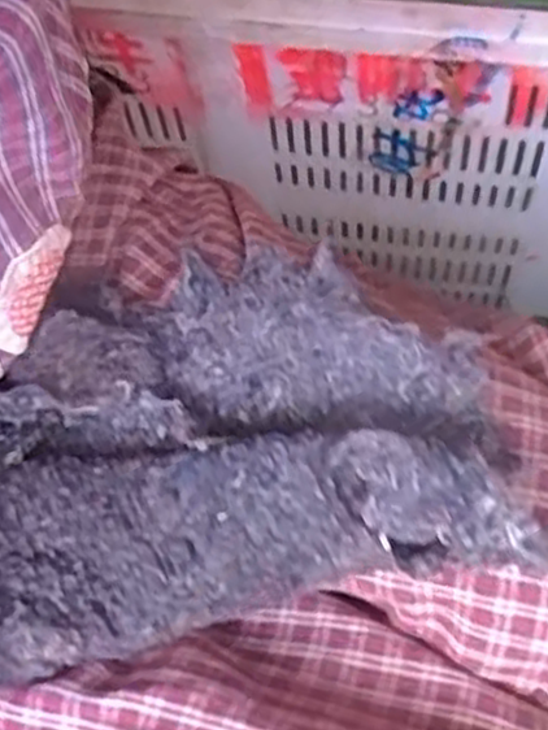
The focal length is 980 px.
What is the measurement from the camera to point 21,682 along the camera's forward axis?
0.32m

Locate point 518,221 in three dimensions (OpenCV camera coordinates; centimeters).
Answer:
(16.7, -9.8, 65.6)

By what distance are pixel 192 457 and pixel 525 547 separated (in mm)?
104

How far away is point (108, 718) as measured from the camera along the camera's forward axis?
304 mm

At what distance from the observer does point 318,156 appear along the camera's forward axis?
63.1 cm

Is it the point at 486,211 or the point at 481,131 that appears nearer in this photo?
the point at 481,131

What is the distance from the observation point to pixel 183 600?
306 mm

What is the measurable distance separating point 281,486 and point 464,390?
0.06 meters

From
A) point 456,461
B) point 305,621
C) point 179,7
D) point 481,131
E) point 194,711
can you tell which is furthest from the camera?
point 481,131

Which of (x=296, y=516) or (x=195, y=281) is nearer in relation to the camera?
(x=296, y=516)

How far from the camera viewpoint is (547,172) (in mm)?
603

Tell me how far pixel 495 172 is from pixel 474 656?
14.91 inches

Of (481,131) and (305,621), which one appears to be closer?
(305,621)

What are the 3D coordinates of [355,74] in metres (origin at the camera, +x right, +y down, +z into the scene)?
(0.047, -0.167, 0.556)

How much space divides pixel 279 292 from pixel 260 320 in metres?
0.01

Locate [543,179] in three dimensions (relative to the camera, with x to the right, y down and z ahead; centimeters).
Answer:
(17.2, -11.8, 61.1)

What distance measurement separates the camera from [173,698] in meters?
0.30

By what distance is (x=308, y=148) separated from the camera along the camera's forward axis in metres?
0.63

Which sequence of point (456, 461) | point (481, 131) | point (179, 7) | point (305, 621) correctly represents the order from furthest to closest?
point (481, 131) → point (179, 7) → point (305, 621) → point (456, 461)

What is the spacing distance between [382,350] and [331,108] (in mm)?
326

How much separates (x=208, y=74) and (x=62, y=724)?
0.39 metres

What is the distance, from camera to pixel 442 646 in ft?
1.05

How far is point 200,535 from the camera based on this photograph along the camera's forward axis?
0.985ft
